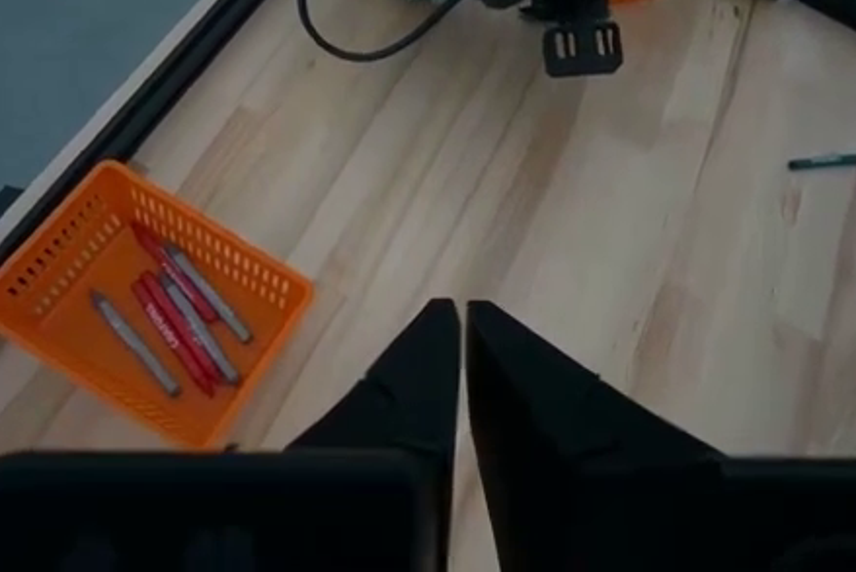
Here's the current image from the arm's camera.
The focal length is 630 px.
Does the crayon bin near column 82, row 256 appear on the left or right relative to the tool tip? left
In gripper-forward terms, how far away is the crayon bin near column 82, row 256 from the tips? 27.0 centimetres
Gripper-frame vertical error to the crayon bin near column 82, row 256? 9.8 centimetres down
